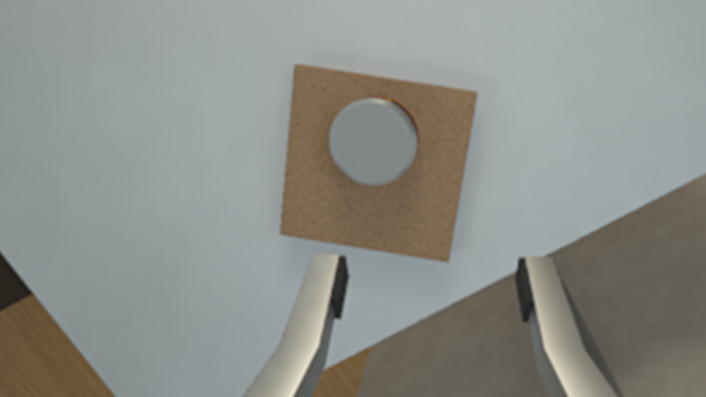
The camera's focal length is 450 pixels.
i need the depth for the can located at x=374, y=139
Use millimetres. Approximately 424 mm.
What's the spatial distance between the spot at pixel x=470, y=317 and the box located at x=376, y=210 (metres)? It comes to 0.753 m.
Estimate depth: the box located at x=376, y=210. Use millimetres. It's about 481 mm away.
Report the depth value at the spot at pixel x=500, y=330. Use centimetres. Maybe 99.3 cm.
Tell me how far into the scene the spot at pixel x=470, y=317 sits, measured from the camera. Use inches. It's 44.1 in away.
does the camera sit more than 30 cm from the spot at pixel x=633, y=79 Yep.
